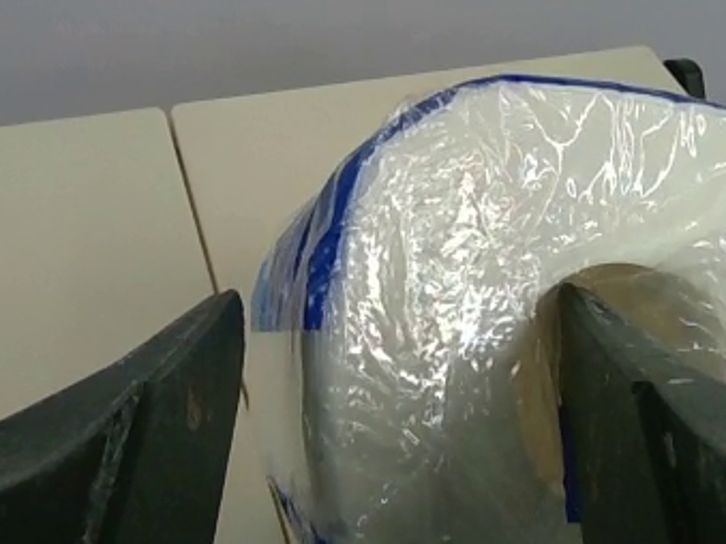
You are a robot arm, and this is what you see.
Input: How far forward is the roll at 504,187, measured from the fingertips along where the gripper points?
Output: 1 centimetre
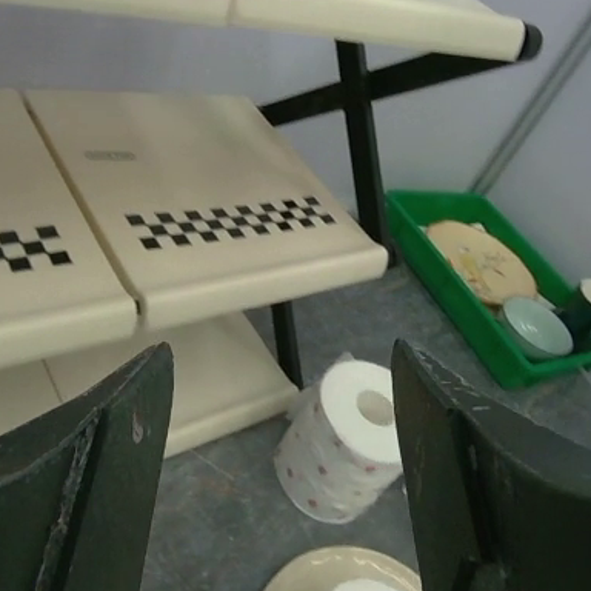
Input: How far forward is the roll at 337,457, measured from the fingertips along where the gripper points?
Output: 13 centimetres
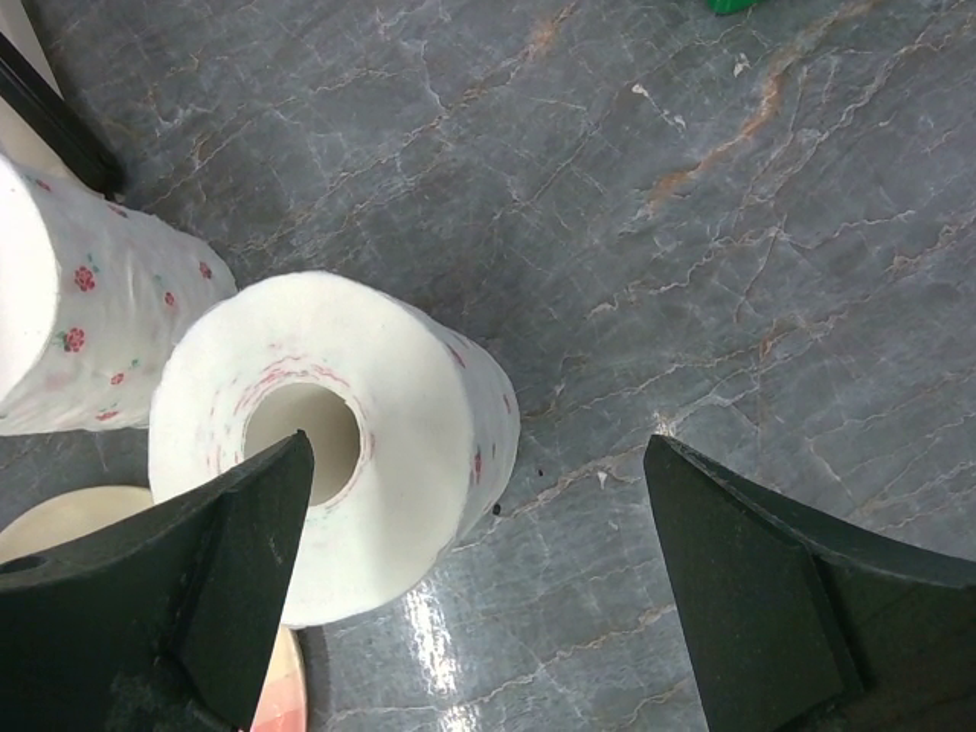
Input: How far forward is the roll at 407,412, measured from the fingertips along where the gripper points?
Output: 2 centimetres
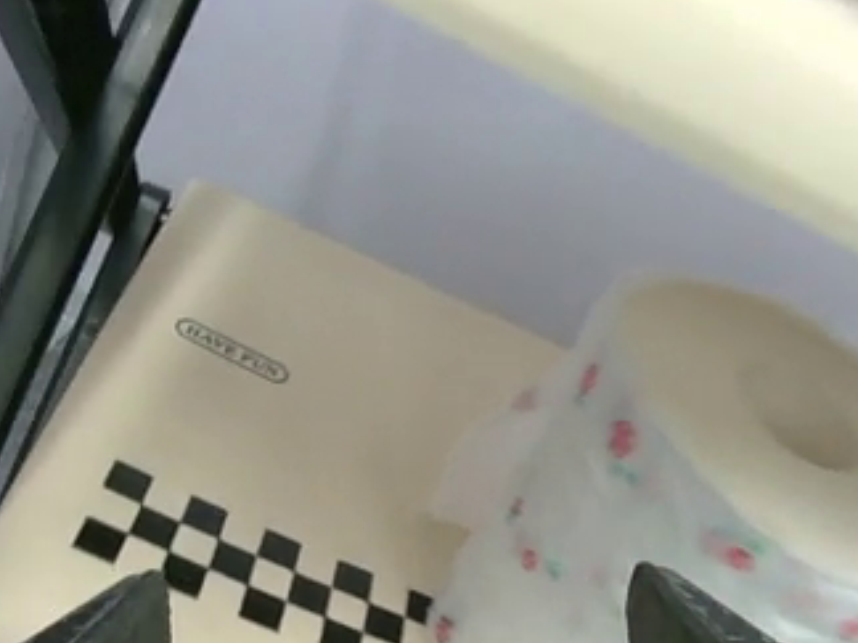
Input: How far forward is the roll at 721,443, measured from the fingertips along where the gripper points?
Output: 7 centimetres
